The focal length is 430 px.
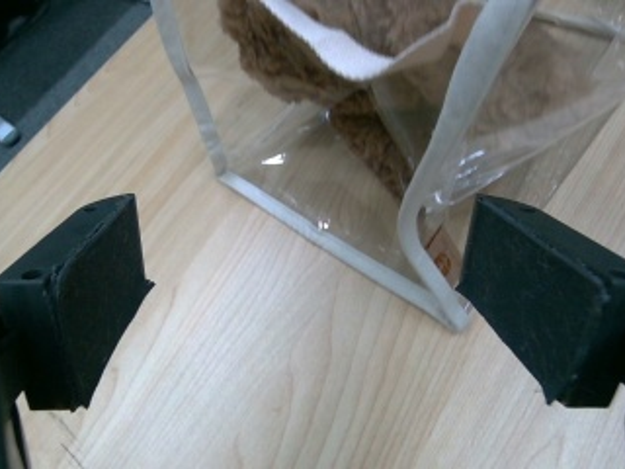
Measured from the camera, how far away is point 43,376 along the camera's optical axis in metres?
0.067

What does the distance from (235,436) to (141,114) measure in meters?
0.289

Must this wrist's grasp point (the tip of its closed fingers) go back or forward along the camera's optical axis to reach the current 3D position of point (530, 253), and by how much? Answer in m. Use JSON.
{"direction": "back", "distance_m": 0.025}

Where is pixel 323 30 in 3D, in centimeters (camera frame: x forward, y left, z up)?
(17.8, -0.4, 8.5)

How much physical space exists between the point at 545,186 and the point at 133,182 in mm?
301

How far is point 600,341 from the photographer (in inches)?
2.80

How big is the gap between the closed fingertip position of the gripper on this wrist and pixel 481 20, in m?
0.071

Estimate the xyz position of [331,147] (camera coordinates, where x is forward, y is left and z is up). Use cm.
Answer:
(32.0, -1.3, 6.5)

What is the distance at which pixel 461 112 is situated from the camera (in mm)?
134

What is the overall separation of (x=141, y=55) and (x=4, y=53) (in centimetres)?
175.8

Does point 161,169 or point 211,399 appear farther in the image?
point 161,169

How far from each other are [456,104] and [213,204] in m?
0.218

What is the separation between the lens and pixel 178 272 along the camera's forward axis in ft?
0.963

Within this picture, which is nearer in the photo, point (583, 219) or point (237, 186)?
point (583, 219)

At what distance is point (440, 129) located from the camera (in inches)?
5.63

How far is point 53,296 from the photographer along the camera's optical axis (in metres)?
0.063

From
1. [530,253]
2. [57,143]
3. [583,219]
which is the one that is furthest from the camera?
[57,143]

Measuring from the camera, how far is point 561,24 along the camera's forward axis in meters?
0.333

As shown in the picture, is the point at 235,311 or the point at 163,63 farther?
the point at 163,63

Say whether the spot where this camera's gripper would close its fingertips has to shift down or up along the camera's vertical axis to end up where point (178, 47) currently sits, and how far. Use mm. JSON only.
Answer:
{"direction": "up", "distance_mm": 98}

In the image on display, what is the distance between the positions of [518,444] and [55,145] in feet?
1.397

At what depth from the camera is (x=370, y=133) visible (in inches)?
10.17

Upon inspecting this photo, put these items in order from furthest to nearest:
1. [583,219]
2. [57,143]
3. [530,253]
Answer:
1. [57,143]
2. [583,219]
3. [530,253]

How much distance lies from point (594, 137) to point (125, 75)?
399mm

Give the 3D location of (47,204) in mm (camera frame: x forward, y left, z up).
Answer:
(349, 230, 26)

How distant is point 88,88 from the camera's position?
1.347 feet

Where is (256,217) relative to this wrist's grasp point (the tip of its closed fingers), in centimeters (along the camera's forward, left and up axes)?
(19.5, 3.6, 0.7)
